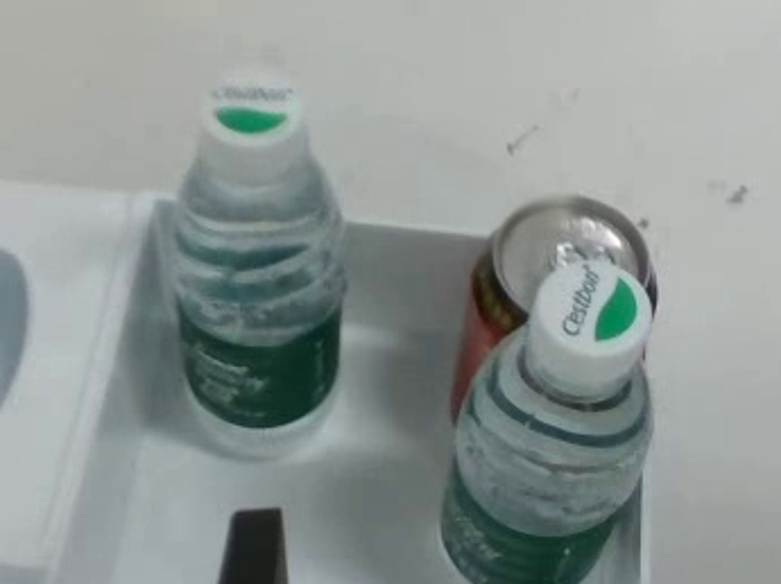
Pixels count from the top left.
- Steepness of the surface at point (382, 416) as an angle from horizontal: 1°
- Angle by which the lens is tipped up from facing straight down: 34°
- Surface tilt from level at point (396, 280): 90°
